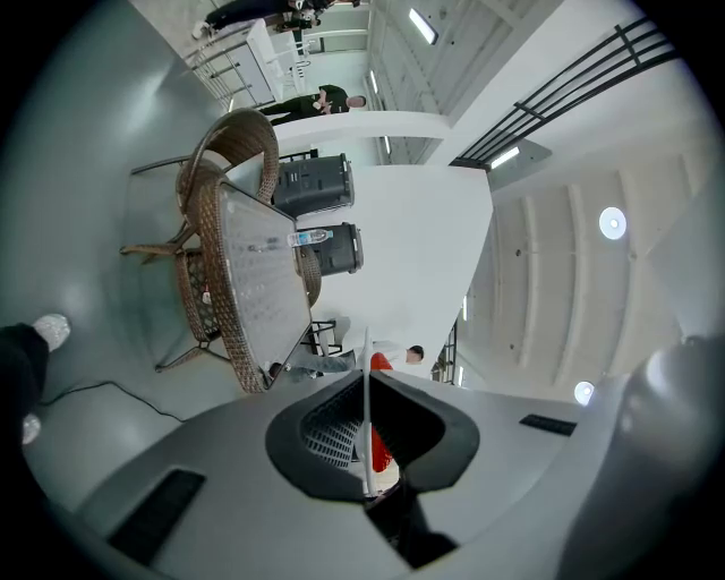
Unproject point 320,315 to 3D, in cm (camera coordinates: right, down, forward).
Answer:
(-74.2, 46.1, 283.5)

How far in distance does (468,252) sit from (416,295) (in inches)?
48.14

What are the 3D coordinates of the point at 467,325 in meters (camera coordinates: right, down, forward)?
(4.737, 1.713, 7.067)

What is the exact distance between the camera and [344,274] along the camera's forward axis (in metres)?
2.713

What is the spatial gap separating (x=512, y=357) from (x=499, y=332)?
1.036 m

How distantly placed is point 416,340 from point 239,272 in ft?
10.139

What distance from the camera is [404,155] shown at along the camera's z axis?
313.7 centimetres

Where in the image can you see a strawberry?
(382, 449)

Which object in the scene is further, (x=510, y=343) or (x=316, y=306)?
(x=510, y=343)

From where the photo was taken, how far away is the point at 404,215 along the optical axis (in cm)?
253.7

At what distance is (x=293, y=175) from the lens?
5.234 feet

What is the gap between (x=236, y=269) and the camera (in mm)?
391

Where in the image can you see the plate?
[366,397]

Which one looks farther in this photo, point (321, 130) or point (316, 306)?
point (316, 306)

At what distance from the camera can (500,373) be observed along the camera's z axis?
16.688 feet

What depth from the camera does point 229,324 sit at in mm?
353

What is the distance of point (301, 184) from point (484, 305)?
7.249 metres

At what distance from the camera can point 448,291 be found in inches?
112.46

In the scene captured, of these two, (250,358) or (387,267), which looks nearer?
(250,358)
